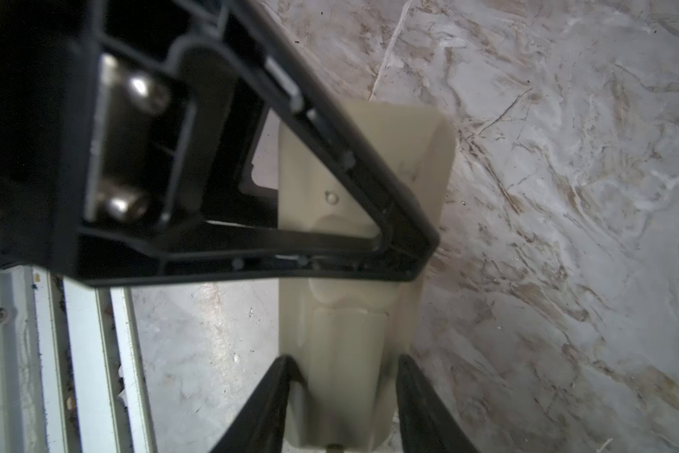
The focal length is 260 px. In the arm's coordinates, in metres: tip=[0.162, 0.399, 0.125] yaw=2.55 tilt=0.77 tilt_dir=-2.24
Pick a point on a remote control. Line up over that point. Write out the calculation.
Remote control: pixel (355, 333)
Spot straight below the gripper: (340, 369)
Offset right in the picture ≈ 0.003 m
Offset up in the picture ≈ 0.013 m
Picture right, in the arm's axes = (cos(yaw), sin(yaw)) = (cos(2.55), sin(2.55)) = (-0.830, 0.558)
Picture up, in the arm's axes = (-sin(yaw), cos(yaw)) = (-0.558, -0.830)
Move = offset right × picture right + offset up × picture up = 0.003 × (-0.830, 0.558) + 0.013 × (-0.558, -0.830) = (-0.010, -0.009) m
New position = tip + move = (0.162, 0.399) + (-0.010, -0.009) = (0.152, 0.390) m
Distance to move = √((-0.010)² + (-0.009)²) = 0.013 m
Lined up before the move (within 0.02 m)? 0.013 < 0.02, so yes
